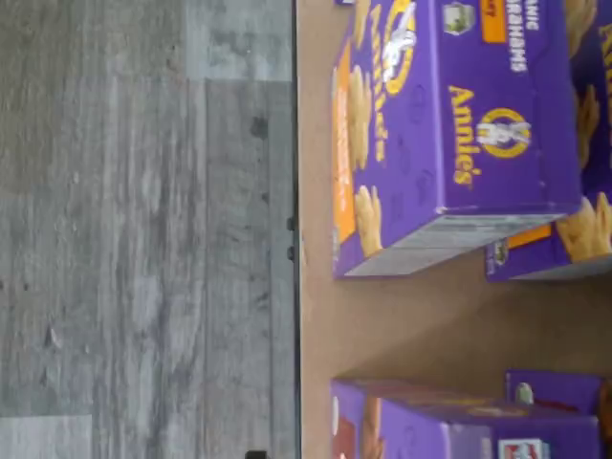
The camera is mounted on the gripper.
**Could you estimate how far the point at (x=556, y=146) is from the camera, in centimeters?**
Roughly 17.7cm

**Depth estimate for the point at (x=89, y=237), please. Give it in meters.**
Roughly 0.417m

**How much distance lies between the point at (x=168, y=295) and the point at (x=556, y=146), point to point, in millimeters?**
Roughly 308mm

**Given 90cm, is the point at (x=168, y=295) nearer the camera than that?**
Yes

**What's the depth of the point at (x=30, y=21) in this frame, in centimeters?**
Roughly 43.8cm

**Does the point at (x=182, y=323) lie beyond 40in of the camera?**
No

